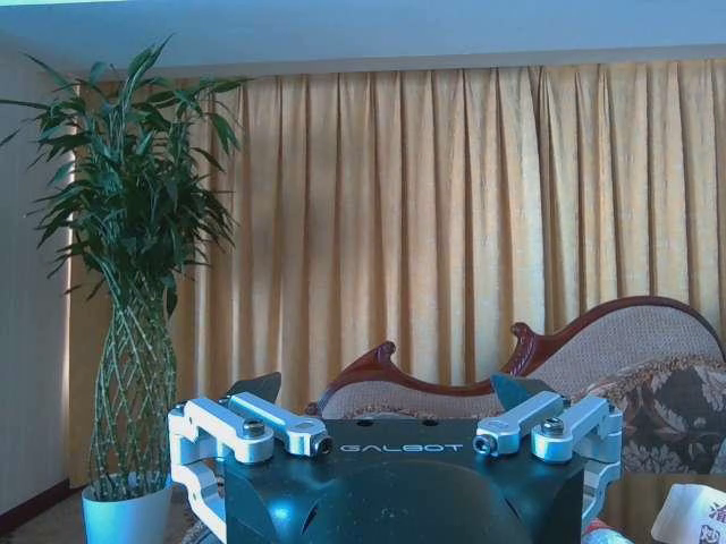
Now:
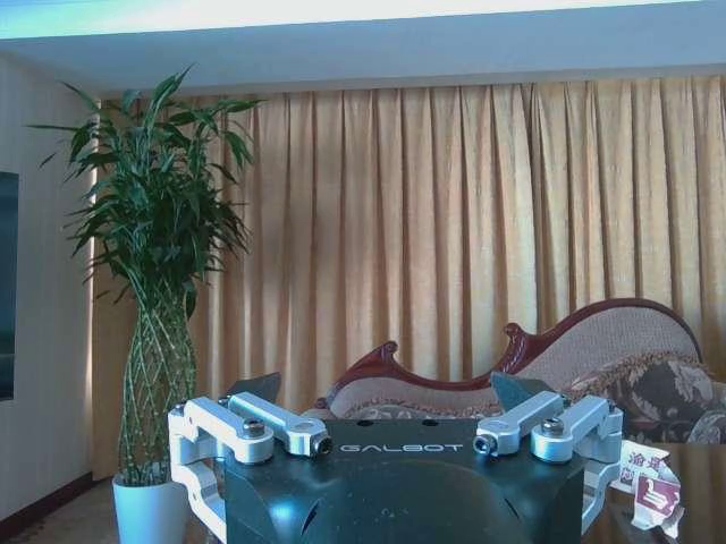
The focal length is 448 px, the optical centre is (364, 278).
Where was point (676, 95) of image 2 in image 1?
[695, 80]
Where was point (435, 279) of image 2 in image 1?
[435, 275]
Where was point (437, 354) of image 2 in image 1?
[437, 355]
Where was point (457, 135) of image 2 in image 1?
[460, 121]
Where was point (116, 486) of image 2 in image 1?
[85, 501]
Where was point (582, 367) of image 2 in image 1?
[597, 371]
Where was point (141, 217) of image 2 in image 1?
[114, 204]
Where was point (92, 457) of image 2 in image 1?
[68, 464]
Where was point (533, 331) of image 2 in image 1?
[542, 331]
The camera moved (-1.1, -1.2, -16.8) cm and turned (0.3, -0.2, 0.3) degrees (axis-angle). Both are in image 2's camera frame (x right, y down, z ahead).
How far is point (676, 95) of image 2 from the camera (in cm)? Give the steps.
Match in image 1: (695, 80)
Lens distortion: small
Corrected for the turn = (695, 80) rotated by (-0.3, 0.2, -0.3) degrees = (696, 81)
Shift in x = 696 - 676 = 20 px
Pixels from centre = 696 - 364 = 332 px
Depth = (focal length · move right - pixels from centre · move ahead) / shift = (448 · (-1.1) - 332 · (-16.8)) / 20 = (-492.8 - (-5577.6)) / 20 = 5084.8 / 20 = 254.2 cm
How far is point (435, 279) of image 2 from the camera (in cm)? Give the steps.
Match in image 1: (435, 275)
Lens distortion: small
Corrected for the turn = (435, 275) rotated by (-0.3, 0.2, -0.3) degrees = (437, 277)
Shift in x = 437 - 435 = 2 px, too small to triangulate
Depth by eye ≈ 257.4 cm
